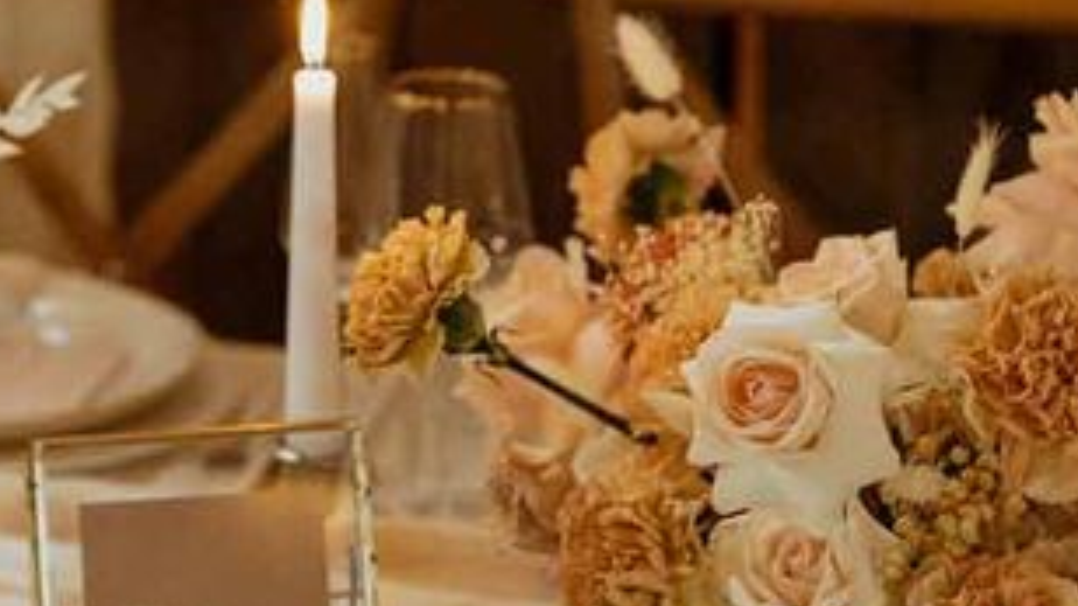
### How far is the flower arrangement in white vase near (897,471) from me, looking through this camera?
A: 1.28 meters
B: 6.13 meters
C: 3.64 meters
D: 2.16 meters
D

### Which is closer to the camera if you compare the point at (208,593) and the wine glass near (421,176)?
A: the wine glass near (421,176)
B: the point at (208,593)
B

### Is the separation between the point at (855,548) and the camera under 5 meters?
A: No
B: Yes
B

### So how far away from us is the point at (530,352) in this picture?
A: 10.04 meters
B: 1.12 meters
C: 4.84 meters
D: 2.33 meters
D

### How far from the camera would you say the point at (519,306) is?
A: 2.34 meters
B: 4.67 meters
A

### What distance separates the wine glass near (421,176) from the point at (530,352)?
A: 0.57 meters
B: 0.33 meters
B

